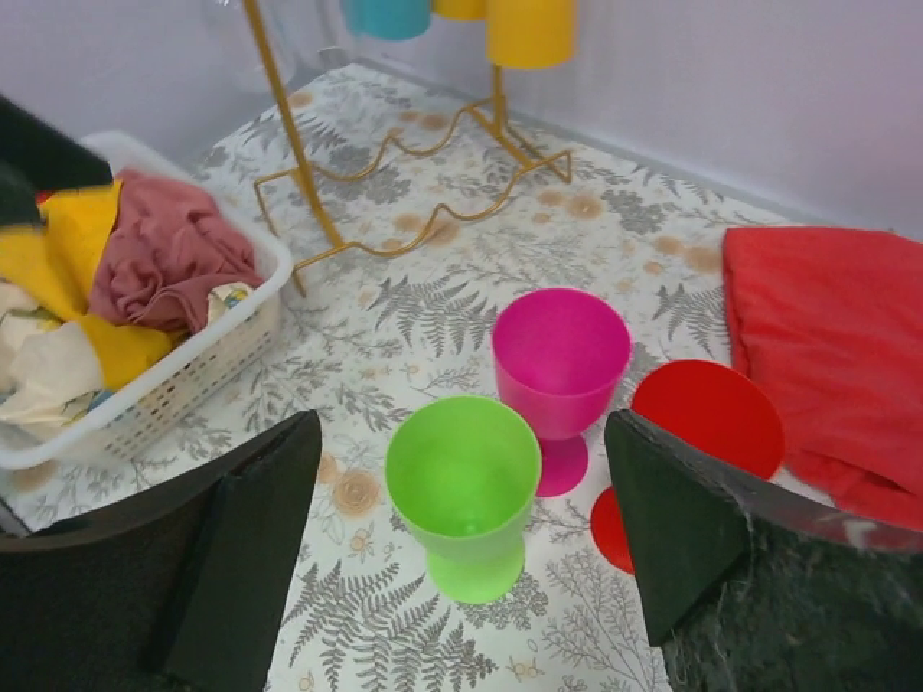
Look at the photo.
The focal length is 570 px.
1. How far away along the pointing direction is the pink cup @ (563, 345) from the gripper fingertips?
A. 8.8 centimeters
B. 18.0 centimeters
B.
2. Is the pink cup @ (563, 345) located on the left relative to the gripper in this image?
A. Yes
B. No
B.
